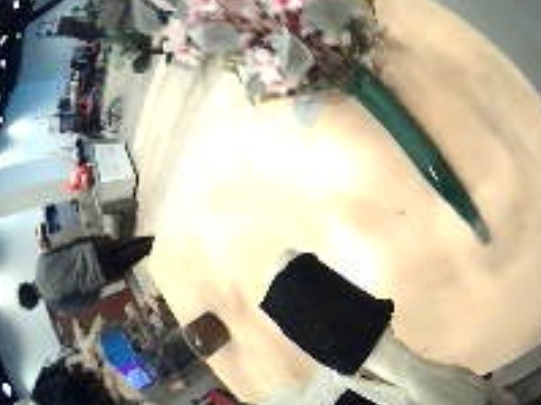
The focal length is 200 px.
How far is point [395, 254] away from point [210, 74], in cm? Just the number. 170.6
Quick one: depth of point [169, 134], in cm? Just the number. 187.1
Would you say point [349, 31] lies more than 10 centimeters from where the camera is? yes
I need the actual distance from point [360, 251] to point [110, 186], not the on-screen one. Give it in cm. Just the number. 295.3
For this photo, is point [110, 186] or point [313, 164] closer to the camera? point [313, 164]
